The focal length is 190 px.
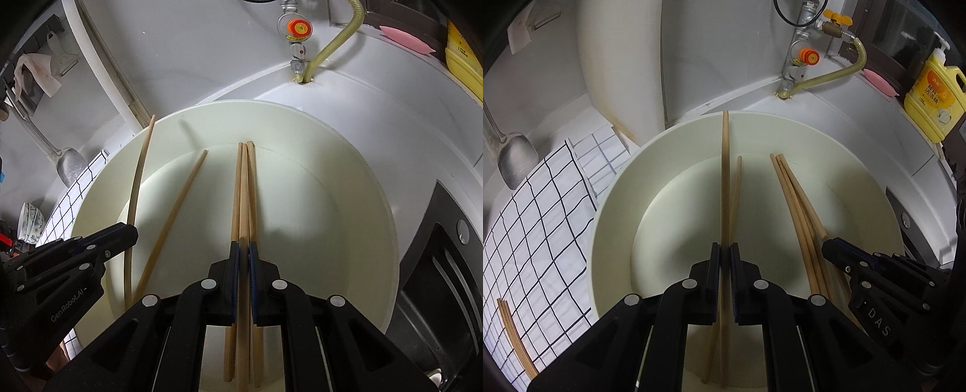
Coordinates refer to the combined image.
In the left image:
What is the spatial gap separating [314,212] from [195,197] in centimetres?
11.8

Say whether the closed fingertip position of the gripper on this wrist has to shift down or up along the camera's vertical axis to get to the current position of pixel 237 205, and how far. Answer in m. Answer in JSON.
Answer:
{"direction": "up", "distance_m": 0.037}

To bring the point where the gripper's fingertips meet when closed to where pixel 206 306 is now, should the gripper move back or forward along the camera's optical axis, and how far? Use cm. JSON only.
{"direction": "back", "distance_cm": 6.0}

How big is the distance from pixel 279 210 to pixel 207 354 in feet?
0.474

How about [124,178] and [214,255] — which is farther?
[124,178]

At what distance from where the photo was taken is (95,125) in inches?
13.40

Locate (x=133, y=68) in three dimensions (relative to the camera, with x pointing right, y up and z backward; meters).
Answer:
(-0.137, 0.173, -0.155)

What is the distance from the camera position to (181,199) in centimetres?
19.1

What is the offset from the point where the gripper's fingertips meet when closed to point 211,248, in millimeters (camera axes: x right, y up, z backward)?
(-28, -2, -31)

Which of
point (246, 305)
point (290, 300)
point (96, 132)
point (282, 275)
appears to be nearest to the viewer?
point (290, 300)

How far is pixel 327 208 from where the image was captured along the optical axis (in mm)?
152

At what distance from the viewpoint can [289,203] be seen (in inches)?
6.42

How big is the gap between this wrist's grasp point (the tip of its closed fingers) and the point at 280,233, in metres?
0.041

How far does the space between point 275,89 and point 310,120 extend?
22.7 cm

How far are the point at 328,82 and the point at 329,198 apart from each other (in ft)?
0.900

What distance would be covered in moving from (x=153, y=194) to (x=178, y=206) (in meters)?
0.045

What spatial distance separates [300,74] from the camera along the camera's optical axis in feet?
0.877

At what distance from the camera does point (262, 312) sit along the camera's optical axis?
67 mm

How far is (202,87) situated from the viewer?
0.786 feet

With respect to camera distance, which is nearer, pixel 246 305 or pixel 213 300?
pixel 213 300

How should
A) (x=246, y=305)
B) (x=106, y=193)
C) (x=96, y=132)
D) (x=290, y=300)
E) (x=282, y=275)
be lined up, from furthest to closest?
(x=96, y=132) > (x=106, y=193) > (x=282, y=275) > (x=246, y=305) > (x=290, y=300)

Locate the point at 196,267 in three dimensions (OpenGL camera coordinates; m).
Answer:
(-0.041, -0.055, -0.155)

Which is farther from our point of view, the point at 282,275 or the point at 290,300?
the point at 282,275

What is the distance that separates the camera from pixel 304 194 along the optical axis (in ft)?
0.536

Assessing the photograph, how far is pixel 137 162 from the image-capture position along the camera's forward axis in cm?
19.8

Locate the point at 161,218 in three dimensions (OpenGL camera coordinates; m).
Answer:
(-0.089, -0.014, -0.188)

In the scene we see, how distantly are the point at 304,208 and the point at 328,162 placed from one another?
0.151 ft
